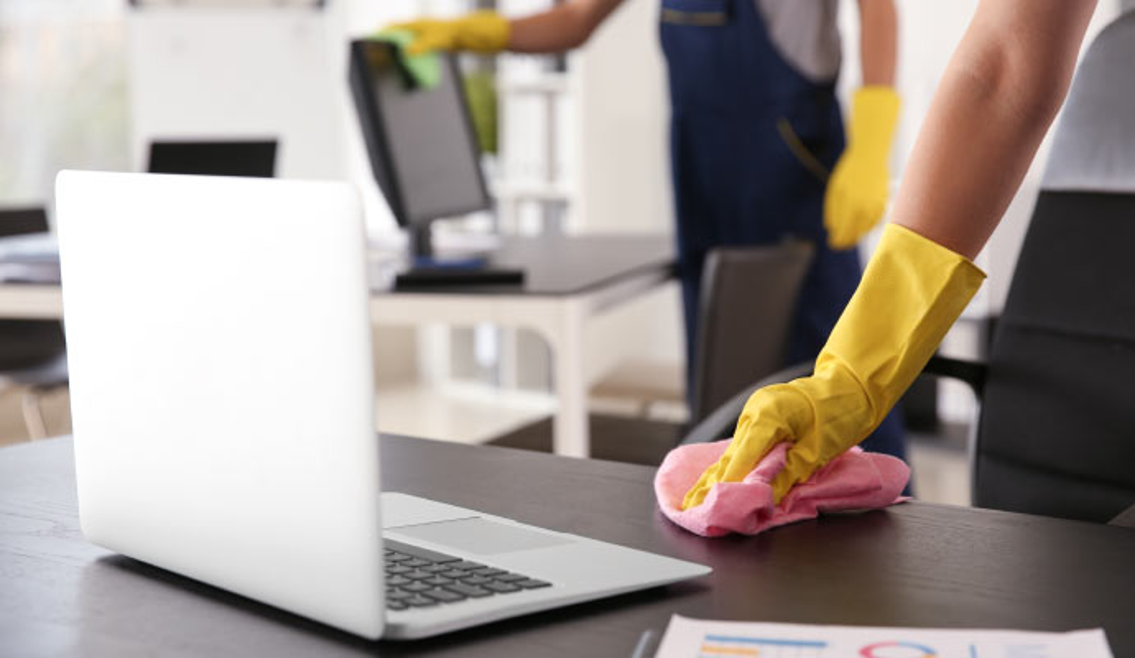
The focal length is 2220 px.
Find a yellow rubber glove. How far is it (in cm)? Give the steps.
Pixel: (854, 362)
Endpoints: (686, 507), (956, 254)
Size in pixels = sqrt((956 - 686)^2 + (507 - 254)^2) = 370 px
Actual size ≈ 31.1 cm
Distance = focal length * actual size / size in pixels = 2220 * 31.1 / 370 = 186.6 cm
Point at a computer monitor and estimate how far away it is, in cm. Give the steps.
Pixel: (416, 140)
Endpoints: (377, 41), (448, 216)
Size in pixels = sqrt((448 - 377)^2 + (216 - 41)^2) = 189 px
Actual size ≈ 29.4 cm
Distance = focal length * actual size / size in pixels = 2220 * 29.4 / 189 = 345.3 cm
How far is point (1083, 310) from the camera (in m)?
2.225
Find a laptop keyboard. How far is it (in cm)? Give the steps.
Pixel: (443, 578)
Endpoints: (387, 573), (550, 586)
Size in pixels = sqrt((550 - 387)^2 + (586 - 573)^2) = 164 px
Actual size ≈ 11.2 cm
Distance = focal length * actual size / size in pixels = 2220 * 11.2 / 164 = 151.6 cm
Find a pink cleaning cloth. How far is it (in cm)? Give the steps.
Pixel: (757, 491)
Endpoints: (655, 494), (908, 477)
Size in pixels = sqrt((908 - 655)^2 + (494 - 477)^2) = 254 px
Actual size ≈ 19.7 cm
Distance = focal length * actual size / size in pixels = 2220 * 19.7 / 254 = 172.2 cm
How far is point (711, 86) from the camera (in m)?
3.601
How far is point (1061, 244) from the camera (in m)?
2.268
